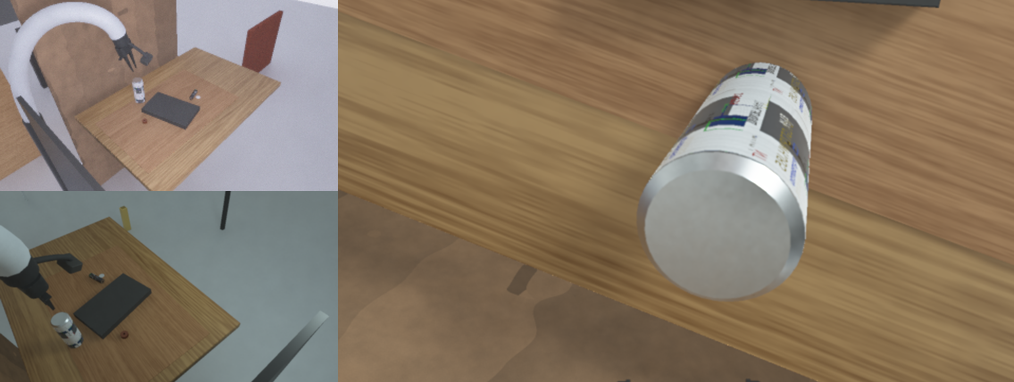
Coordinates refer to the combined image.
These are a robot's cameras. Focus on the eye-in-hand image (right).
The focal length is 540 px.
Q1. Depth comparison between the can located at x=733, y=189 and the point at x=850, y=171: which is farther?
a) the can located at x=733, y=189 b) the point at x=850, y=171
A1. b) the point at x=850, y=171

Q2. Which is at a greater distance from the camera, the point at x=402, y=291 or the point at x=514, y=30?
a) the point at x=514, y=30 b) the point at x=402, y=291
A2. b) the point at x=402, y=291

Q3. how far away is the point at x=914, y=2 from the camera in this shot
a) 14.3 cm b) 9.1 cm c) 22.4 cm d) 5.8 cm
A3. c) 22.4 cm

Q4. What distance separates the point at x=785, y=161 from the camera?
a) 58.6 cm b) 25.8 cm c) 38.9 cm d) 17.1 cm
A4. d) 17.1 cm

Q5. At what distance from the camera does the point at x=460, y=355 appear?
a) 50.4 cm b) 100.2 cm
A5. a) 50.4 cm

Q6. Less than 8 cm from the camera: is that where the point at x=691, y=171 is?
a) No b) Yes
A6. a) No

